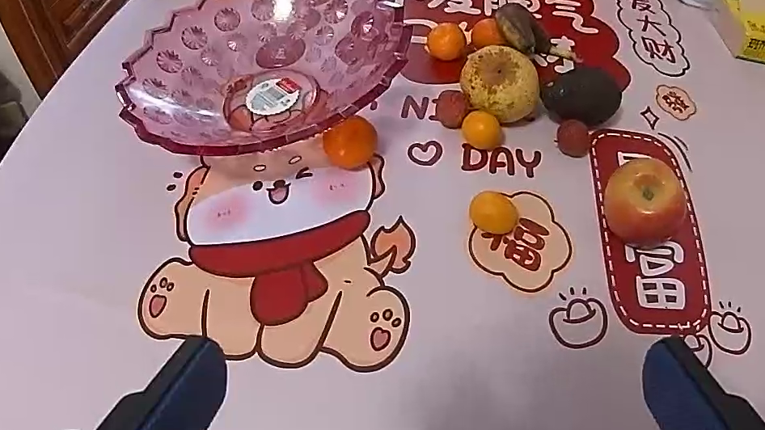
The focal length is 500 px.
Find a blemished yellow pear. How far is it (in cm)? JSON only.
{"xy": [499, 84], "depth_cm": 41.4}
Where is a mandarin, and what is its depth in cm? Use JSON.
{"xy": [349, 142], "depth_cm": 39.8}
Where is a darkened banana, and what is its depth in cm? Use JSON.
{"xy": [519, 25], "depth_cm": 42.4}
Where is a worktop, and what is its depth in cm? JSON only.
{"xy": [52, 340], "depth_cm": 30.6}
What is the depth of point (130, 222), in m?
0.38
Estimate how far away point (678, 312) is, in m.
0.34
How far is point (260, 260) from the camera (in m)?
0.36
